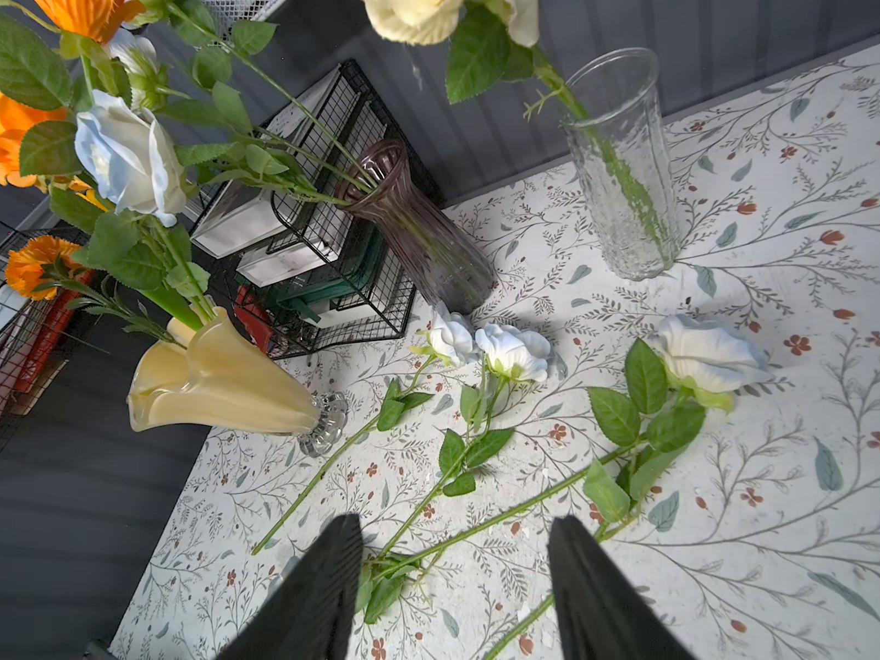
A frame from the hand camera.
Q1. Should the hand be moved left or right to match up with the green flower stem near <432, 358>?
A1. left

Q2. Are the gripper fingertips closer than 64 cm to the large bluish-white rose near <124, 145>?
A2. yep

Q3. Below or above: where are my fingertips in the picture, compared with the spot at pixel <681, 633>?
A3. above

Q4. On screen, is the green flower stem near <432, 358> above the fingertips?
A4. yep

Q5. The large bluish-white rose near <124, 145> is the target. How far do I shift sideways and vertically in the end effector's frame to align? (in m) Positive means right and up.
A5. -0.232, 0.077

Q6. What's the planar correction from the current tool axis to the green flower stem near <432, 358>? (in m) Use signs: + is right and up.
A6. -0.037, -0.164

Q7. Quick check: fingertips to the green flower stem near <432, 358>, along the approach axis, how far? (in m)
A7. 0.346

